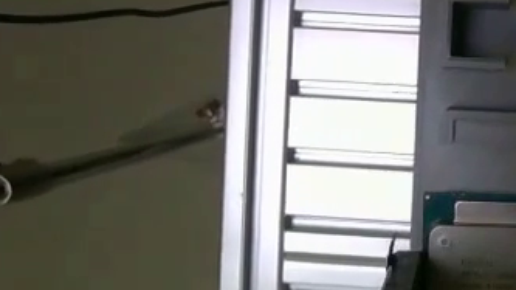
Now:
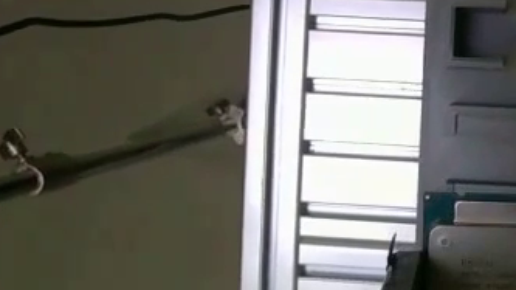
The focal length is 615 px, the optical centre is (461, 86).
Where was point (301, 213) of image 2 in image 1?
[285, 227]
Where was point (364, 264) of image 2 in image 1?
[351, 282]
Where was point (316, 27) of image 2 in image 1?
[302, 24]
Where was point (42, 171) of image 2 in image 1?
[9, 179]
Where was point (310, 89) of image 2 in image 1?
[295, 92]
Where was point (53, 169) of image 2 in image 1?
[22, 178]
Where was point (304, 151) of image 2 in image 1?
[288, 159]
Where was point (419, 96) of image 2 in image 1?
[413, 100]
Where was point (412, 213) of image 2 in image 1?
[404, 226]
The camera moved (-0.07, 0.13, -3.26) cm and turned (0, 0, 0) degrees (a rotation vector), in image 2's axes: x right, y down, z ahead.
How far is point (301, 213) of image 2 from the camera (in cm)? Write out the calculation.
In image 1: (285, 227)
Lens distortion: small
With the camera's turn undone = (285, 227) rotated by (0, 0, 0) degrees = (285, 227)
Parallax in x = 285 − 301 = -16 px
Pixels from centre = 285 − 461 = -176 px
Depth = (focal length × move right − pixels from centre × move ahead) / parallax = (615 × (-0.07) − (-176) × (-3.26)) / (-16) = (-43.05 − 573.76) / (-16) = -616.81 / (-16) = 38.6 cm
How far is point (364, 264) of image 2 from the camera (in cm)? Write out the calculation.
In image 1: (351, 282)
Lens distortion: small
With the camera's turn undone = (351, 282) rotated by (0, 0, 0) degrees = (351, 282)
Parallax in y = 282 − 264 = 18 px
Pixels from centre = 282 − 86 = 196 px
Depth = (focal length × move down − pixels from centre × move ahead) / parallax = (615 × 0.13 − 196 × (-3.26)) / 18 = (79.95 − (-638.96)) / 18 = 718.91 / 18 = 39.9 cm
